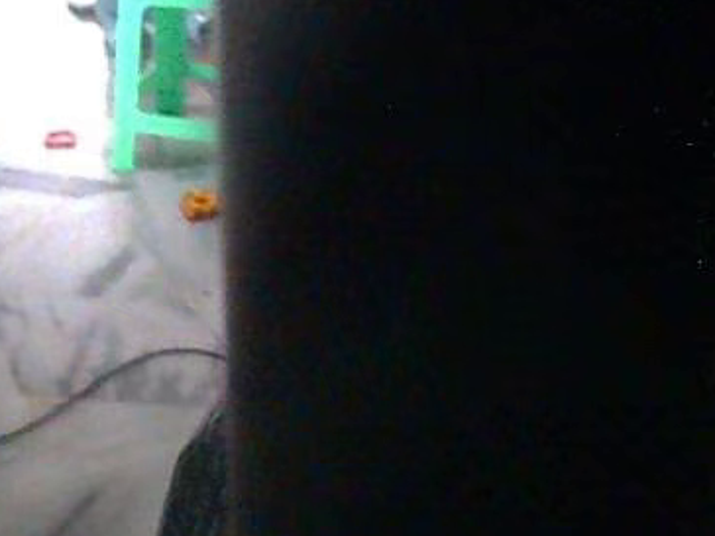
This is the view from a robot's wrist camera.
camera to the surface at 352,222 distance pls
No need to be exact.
60 millimetres

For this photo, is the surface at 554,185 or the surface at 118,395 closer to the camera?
The surface at 554,185

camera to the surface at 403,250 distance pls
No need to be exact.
61 millimetres

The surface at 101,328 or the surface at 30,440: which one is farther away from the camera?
The surface at 101,328

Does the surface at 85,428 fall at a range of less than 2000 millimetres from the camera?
Yep

